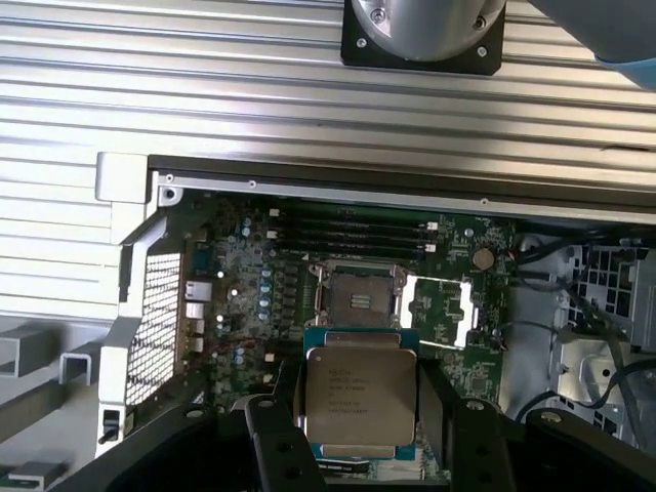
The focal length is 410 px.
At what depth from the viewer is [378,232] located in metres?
0.388

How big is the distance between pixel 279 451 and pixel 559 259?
0.403m

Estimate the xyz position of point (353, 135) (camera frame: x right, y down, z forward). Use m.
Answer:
(0.024, -0.116, 0.410)

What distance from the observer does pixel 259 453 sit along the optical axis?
0.088 metres

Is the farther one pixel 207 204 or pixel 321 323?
pixel 321 323

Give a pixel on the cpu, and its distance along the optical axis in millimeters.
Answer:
(362,399), 157 millimeters

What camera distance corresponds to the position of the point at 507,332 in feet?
1.336

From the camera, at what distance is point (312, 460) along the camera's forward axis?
0.279 ft

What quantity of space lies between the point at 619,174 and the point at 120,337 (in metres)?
0.473

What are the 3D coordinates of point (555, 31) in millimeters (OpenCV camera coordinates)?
(226, -220, 401)

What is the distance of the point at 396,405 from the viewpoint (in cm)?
15.7

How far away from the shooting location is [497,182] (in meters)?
0.239

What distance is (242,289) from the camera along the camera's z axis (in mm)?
393

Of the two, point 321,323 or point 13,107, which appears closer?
point 321,323

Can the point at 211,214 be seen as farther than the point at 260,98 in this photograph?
No

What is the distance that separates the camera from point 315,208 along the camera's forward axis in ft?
1.279

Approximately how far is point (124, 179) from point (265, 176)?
0.280 ft

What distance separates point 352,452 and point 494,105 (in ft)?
1.217
